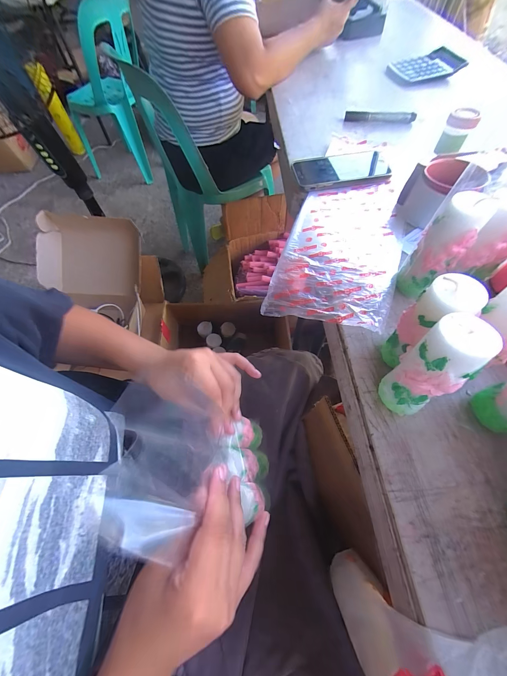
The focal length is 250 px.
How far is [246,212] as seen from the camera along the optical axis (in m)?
0.975

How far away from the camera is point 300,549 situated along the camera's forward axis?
14.13 inches

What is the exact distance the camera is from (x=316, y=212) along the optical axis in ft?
1.336

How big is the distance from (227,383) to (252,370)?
0.048 m

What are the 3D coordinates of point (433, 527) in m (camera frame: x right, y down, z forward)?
(0.147, 0.155, 0.202)

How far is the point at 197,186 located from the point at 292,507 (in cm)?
103.0

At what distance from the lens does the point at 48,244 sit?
2.562ft

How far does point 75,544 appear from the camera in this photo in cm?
18.3

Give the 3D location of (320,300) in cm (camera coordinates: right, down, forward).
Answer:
(8.3, -4.5, 31.9)

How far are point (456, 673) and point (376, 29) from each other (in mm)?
1426

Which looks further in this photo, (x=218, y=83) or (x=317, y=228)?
(x=218, y=83)

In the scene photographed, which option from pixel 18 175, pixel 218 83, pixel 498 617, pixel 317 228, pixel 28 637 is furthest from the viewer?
pixel 18 175

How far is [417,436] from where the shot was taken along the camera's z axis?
0.781 feet

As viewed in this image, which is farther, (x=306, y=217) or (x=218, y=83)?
(x=218, y=83)

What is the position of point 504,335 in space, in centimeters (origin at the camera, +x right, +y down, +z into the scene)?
(19.1, -0.1, 19.5)

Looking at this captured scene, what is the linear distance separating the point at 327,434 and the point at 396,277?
10.04 inches

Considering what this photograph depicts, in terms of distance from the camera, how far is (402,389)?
222 millimetres

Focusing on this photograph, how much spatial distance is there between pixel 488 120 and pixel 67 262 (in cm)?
132.4

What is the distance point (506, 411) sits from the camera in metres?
0.214

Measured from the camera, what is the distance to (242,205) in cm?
94.5

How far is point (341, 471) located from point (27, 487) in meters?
0.386

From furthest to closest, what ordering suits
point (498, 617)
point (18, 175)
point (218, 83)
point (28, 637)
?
point (18, 175)
point (218, 83)
point (498, 617)
point (28, 637)
